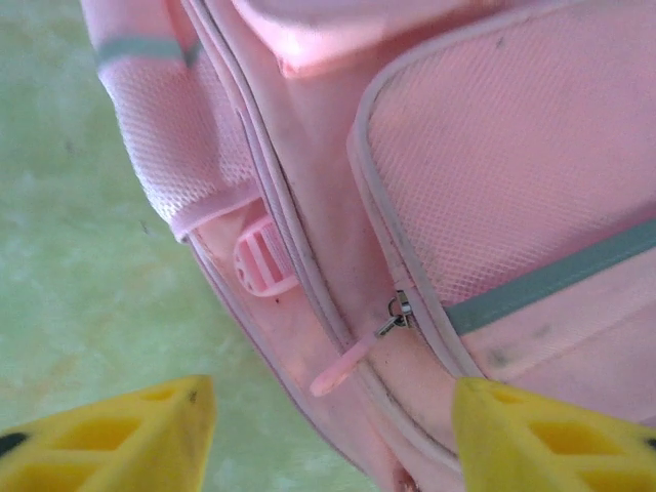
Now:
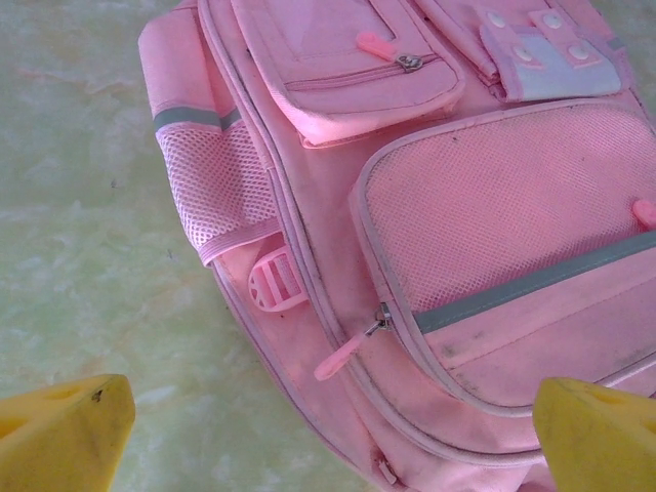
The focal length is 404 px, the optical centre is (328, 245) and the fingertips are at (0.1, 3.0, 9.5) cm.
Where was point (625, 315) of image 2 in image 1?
out of view
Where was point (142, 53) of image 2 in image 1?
out of view
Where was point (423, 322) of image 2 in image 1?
[459, 318]
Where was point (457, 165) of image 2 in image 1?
[505, 82]
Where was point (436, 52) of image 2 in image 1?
out of view
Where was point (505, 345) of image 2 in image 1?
[583, 344]
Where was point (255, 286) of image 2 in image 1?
[241, 265]
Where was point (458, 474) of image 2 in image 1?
out of view
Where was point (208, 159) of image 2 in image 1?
[170, 106]
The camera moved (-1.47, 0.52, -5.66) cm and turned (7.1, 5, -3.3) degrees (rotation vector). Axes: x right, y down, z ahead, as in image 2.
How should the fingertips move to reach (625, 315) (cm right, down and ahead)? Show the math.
Same point in image 1: out of view, so can't triangulate
Estimated depth ≈ 21.3 cm
Right of the camera ≈ 15.9 cm
Down from the camera ≈ 3.7 cm
From the fingertips = (right, down, depth) - fingertips = (15.9, 3.7, 21.3) - (0.1, 3.0, 9.5) = (15.8, 0.7, 11.8) cm
Is that point where the fingertips would close? no
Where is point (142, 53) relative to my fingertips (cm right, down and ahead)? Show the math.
Same point in image 1: out of view, so can't triangulate
Estimated depth ≈ 25.8 cm
Right of the camera ≈ -12.0 cm
Down from the camera ≈ -12.4 cm
From the fingertips = (right, down, depth) - fingertips = (-12.0, -12.4, 25.8) - (0.1, 3.0, 9.5) = (-12.1, -15.4, 16.3) cm
Is that point where the fingertips would close? no
